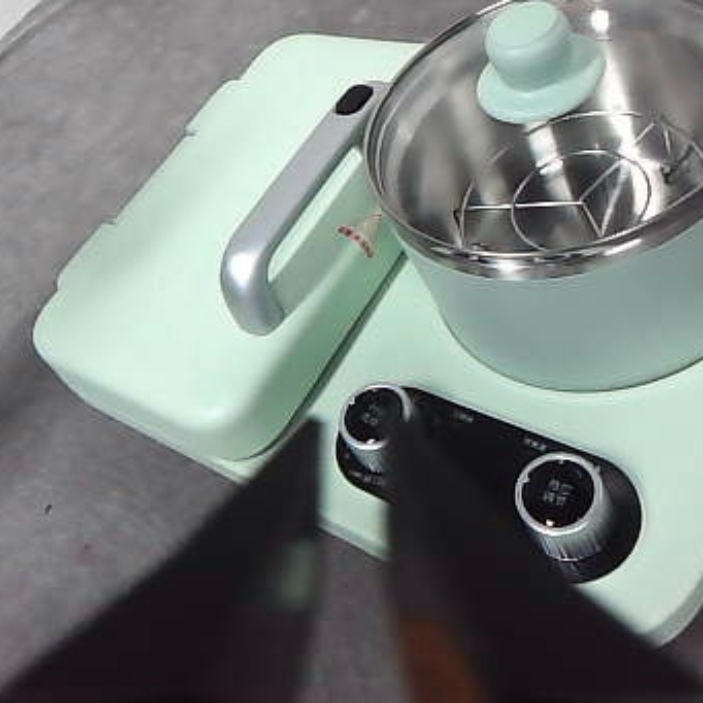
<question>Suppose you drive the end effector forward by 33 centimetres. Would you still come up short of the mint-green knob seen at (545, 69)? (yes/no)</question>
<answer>No.</answer>
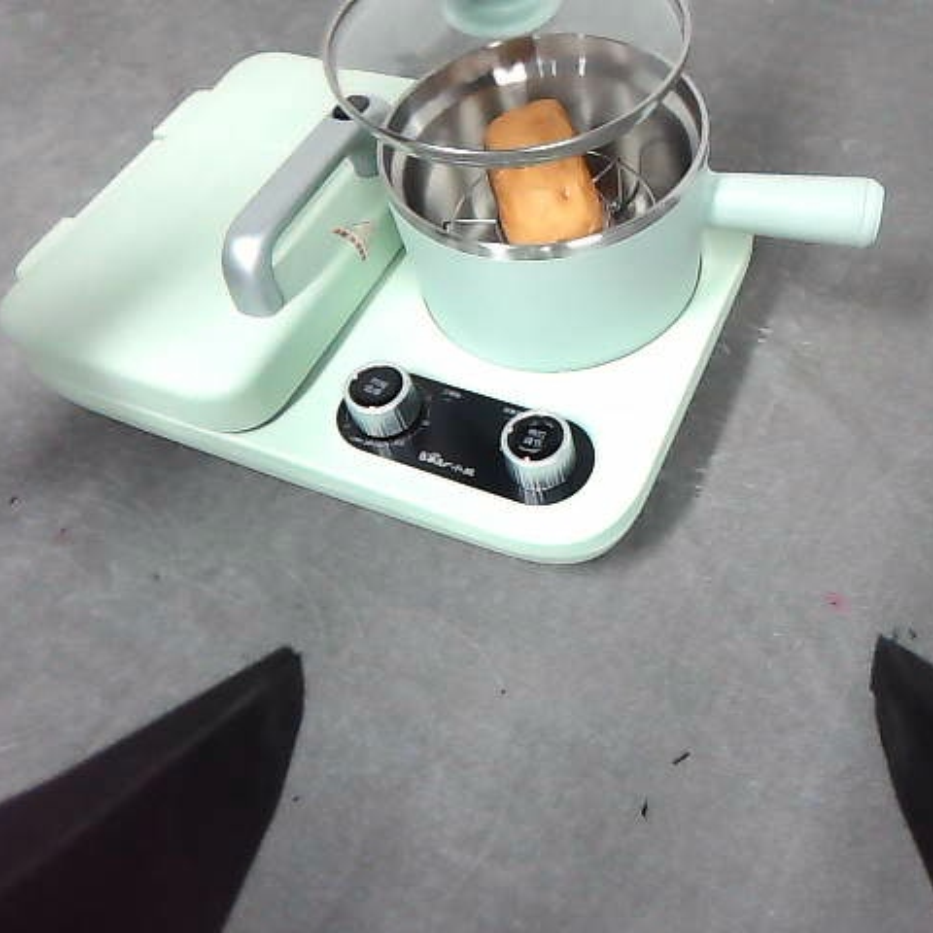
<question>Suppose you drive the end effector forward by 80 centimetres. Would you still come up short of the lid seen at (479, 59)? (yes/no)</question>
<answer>No.</answer>
